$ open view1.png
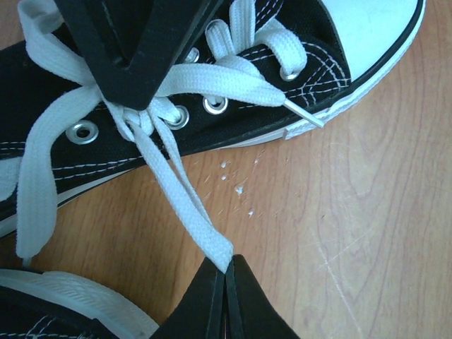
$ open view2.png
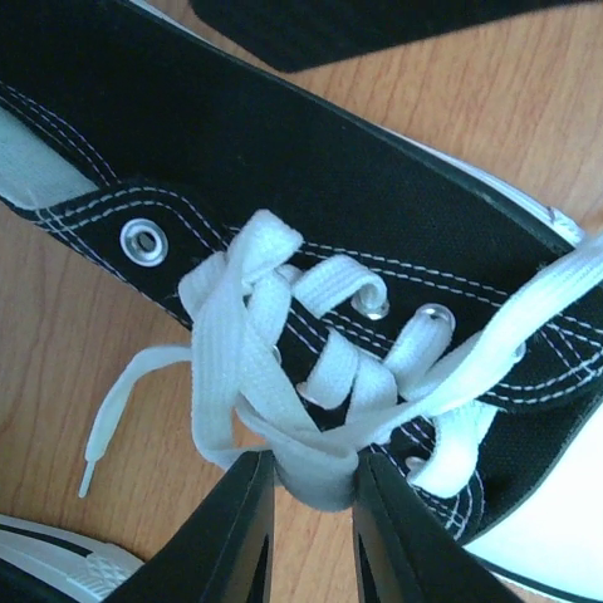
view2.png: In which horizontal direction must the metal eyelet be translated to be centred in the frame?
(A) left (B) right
B
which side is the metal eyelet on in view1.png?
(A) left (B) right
A
